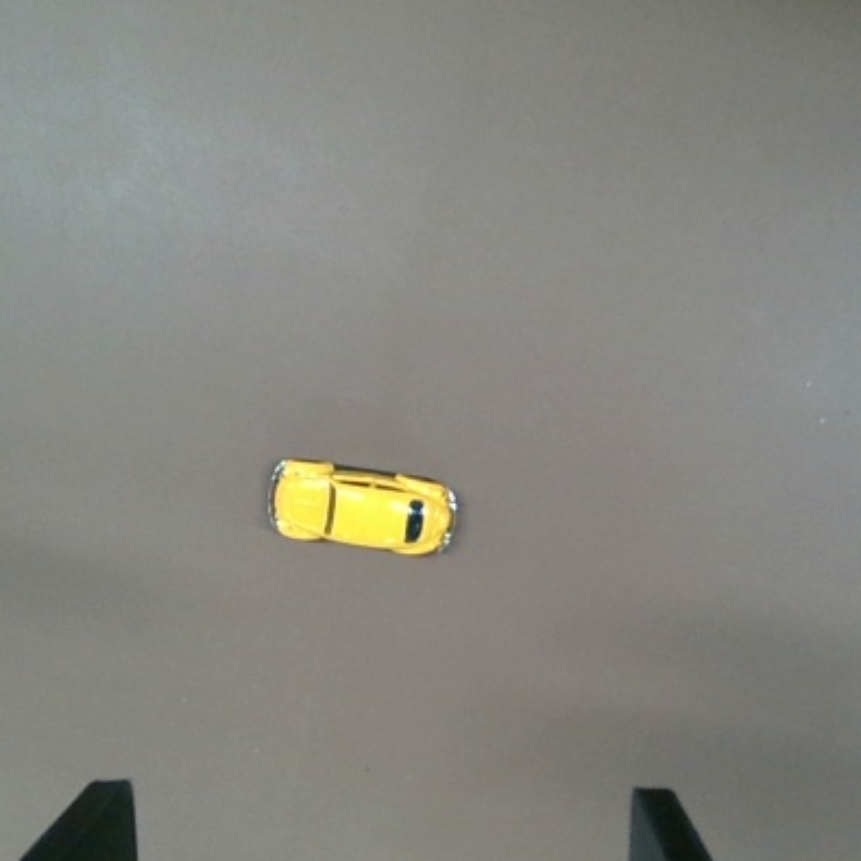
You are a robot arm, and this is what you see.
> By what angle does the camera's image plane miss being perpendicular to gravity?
approximately 6 deg
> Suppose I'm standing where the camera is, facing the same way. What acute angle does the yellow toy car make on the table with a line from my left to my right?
approximately 5 deg
